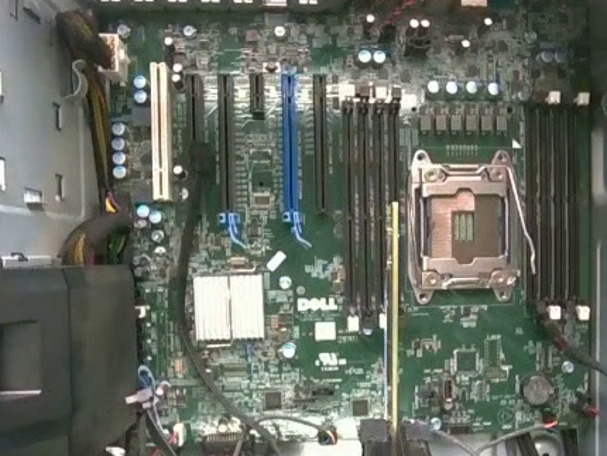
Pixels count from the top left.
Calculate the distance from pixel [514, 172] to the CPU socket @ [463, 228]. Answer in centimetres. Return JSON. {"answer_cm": 5.1}
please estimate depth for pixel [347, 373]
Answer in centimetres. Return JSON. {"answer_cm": 37.0}
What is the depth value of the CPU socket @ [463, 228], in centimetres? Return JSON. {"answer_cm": 37.0}
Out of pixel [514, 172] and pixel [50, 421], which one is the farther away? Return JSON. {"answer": "pixel [514, 172]"}
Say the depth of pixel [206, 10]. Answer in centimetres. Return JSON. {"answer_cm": 37.8}
